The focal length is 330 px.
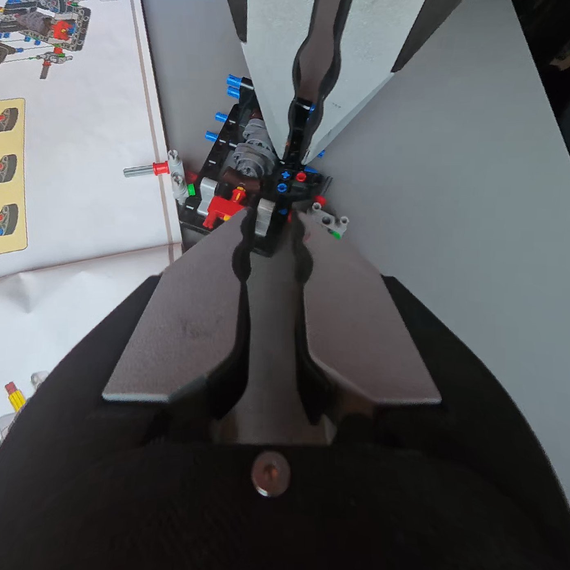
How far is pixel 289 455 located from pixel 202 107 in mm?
209

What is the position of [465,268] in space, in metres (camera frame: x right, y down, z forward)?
(0.106, -0.012, 0.198)

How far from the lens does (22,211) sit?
168mm

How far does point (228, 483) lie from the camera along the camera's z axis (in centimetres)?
5.3

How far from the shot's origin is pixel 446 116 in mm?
220

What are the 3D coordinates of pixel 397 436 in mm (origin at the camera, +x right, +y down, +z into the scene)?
(20, 26, 63)

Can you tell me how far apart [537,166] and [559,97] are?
137mm

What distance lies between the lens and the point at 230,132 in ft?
0.60

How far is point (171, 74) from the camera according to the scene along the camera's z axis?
0.20 m

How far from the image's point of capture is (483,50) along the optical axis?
9.36 inches

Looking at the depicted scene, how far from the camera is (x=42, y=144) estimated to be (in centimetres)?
17.7

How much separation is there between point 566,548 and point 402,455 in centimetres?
2.3

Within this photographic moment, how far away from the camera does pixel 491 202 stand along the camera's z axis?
0.21 meters

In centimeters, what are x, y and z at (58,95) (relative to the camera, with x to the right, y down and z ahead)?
(-14.0, -11.8, 18.5)

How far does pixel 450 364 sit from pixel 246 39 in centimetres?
13.1

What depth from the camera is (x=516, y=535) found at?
5.1 centimetres

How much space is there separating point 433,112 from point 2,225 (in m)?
0.27
